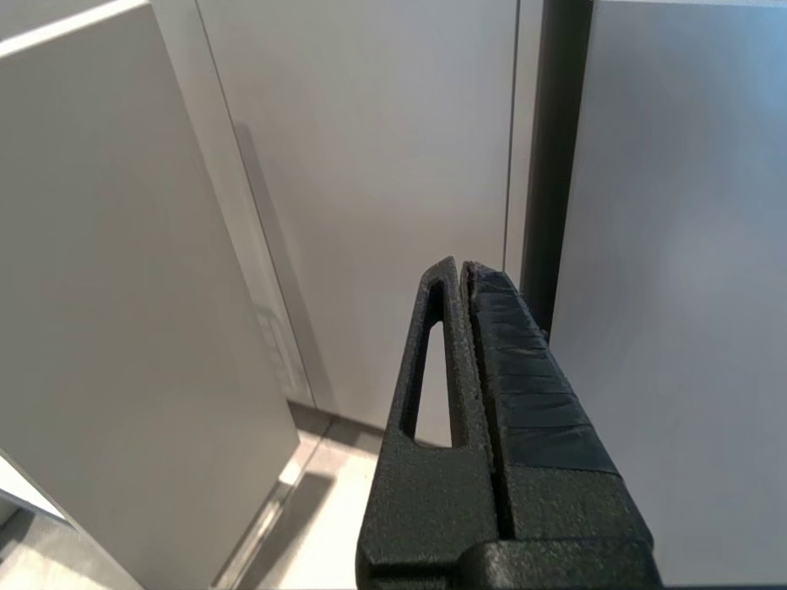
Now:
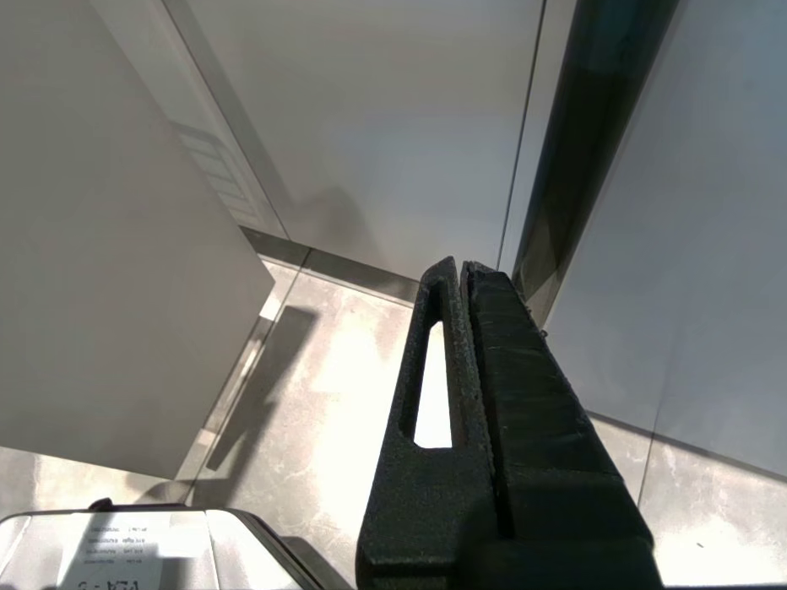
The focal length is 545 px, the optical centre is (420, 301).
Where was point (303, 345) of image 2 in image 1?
[318, 508]
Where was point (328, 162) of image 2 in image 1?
[358, 330]
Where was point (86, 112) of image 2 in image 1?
[201, 273]
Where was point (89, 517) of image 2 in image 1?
out of view
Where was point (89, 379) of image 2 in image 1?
[149, 484]
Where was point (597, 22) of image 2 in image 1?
[543, 219]
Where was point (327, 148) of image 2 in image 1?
[358, 318]
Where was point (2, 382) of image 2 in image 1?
[96, 463]
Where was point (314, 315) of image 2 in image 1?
[330, 480]
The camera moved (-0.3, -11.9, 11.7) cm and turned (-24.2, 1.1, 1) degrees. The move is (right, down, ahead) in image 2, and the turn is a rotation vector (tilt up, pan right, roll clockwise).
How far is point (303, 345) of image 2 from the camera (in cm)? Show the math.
Same point in image 1: (318, 508)
Lens distortion: small
With the camera's turn undone = (318, 508) rotated by (24.2, -1.1, -1) degrees = (315, 271)
Parallax in y = 271 - 345 = -74 px
Pixels from centre = 271 - 301 = -30 px
Depth = (focal length * move down - pixels from centre * move ahead) / parallax = (545 * (-11.9) - (-30) * 11.7) / (-74) = (-6485.5 - (-351)) / (-74) = -6134.5 / (-74) = 82.9 cm
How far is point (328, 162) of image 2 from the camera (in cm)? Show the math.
Same point in image 1: (358, 330)
Lens distortion: small
With the camera's turn undone = (358, 330) rotated by (24.2, -1.1, -1) degrees = (341, 91)
Parallax in y = 91 - 162 = -71 px
Pixels from centre = 91 - 301 = -210 px
Depth = (focal length * move down - pixels from centre * move ahead) / parallax = (545 * (-11.9) - (-210) * 11.7) / (-71) = (-6485.5 - (-2457)) / (-71) = -4028.5 / (-71) = 56.7 cm
